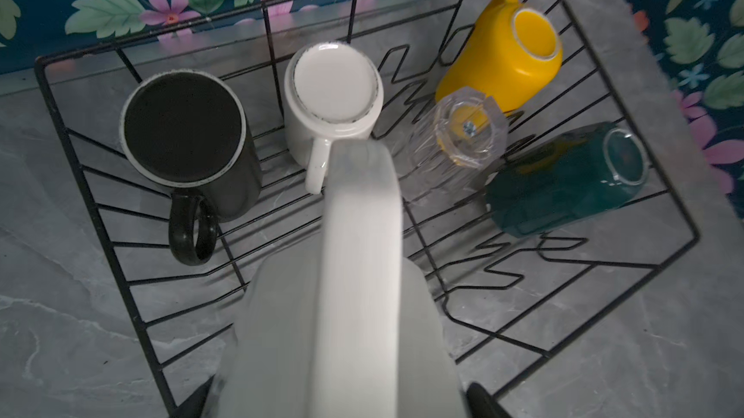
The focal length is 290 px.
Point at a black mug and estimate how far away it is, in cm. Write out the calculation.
Location: (184, 129)
Endpoints: (153, 181), (250, 134)
Size in the image = √((250 - 153)² + (181 - 134)²) = 108 px
Actual size ≈ 6.7 cm
Distance = focal length · actual size / size in the image = 290 · 6.7 / 108 = 18.0 cm
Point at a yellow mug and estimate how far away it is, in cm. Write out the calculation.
Location: (510, 59)
Endpoints: (466, 43), (542, 88)
Size in the image = √((542 - 466)² + (88 - 43)²) = 88 px
Actual size ≈ 7.9 cm
Distance = focal length · actual size / size in the image = 290 · 7.9 / 88 = 26.0 cm
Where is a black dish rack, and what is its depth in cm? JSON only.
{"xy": [492, 251], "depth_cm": 34.5}
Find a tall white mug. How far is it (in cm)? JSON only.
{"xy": [334, 95], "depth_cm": 22.5}
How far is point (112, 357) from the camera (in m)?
0.267
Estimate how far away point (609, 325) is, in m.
0.363
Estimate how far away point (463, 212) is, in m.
0.348
